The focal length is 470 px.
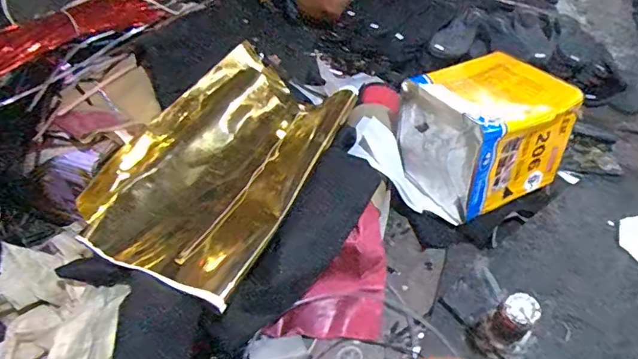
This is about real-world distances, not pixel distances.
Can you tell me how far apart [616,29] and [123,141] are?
1.66 metres

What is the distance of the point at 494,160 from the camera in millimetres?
877

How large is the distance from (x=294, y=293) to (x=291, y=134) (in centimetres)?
32.5

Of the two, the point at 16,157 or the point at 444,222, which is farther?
the point at 444,222

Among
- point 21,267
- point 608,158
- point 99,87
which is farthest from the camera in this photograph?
point 608,158

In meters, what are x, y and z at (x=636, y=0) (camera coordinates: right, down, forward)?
(1.214, -0.683, 1.807)

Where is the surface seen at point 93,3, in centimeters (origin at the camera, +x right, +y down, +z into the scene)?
(-45.0, -35.0, 94.1)

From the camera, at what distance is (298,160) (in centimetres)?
89.6

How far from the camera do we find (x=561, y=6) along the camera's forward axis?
1.79m

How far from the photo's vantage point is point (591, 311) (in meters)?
0.84

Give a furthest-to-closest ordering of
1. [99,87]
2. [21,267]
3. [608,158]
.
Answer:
[608,158], [99,87], [21,267]

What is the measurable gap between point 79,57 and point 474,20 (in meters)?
1.25

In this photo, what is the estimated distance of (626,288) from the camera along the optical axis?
0.87 meters

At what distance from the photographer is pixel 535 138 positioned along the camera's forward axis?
2.973 feet

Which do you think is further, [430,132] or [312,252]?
[430,132]

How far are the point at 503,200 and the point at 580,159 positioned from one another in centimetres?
29.2

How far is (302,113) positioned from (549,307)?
0.64 meters

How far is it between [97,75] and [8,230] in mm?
354

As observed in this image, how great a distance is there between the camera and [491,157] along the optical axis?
0.87 metres

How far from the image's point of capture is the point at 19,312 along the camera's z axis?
2.595 ft

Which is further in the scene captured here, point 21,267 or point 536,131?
point 536,131

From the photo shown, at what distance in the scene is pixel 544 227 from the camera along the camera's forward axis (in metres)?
0.95

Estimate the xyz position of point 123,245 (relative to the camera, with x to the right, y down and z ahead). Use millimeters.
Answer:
(-334, 113, 807)
